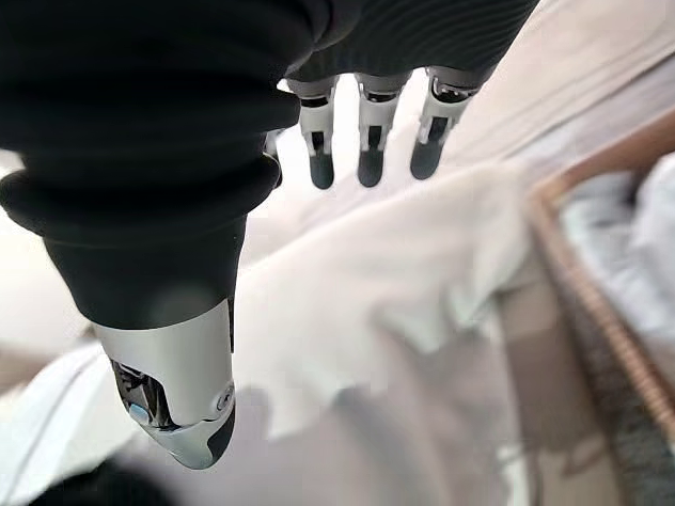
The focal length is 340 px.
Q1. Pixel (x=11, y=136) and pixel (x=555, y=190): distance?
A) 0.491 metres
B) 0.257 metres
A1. A

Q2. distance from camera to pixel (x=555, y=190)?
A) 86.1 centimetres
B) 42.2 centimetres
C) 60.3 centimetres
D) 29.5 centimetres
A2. B

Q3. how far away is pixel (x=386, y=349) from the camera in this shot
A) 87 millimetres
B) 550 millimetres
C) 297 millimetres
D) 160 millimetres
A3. C

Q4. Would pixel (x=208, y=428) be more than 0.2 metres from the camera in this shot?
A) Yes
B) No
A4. B

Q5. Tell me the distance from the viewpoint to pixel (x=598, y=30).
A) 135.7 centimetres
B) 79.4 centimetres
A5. B

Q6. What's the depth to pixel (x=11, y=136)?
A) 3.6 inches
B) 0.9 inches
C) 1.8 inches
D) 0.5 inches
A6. C

